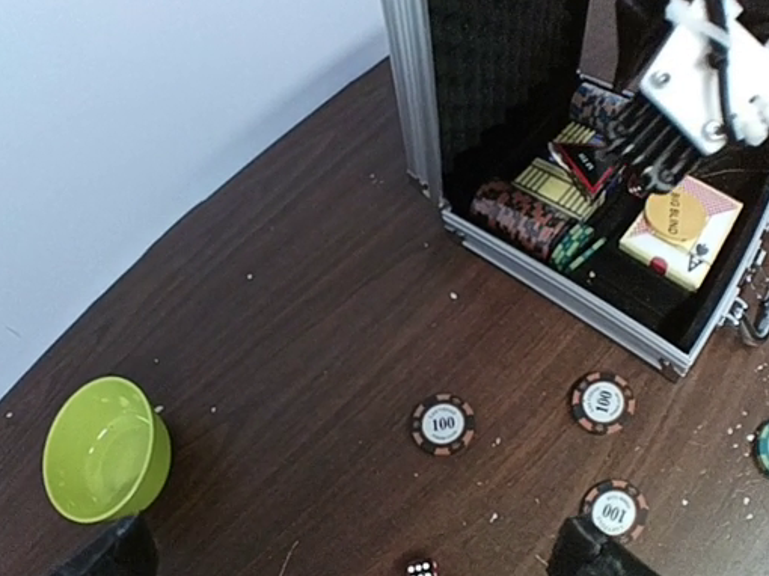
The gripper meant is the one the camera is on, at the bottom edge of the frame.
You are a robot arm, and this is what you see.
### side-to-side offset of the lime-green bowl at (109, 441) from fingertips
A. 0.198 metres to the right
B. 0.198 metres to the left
B. 0.198 metres to the left

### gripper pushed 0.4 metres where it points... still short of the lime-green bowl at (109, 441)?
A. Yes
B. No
B. No

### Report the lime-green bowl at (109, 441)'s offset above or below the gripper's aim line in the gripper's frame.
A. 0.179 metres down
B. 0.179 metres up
A. 0.179 metres down

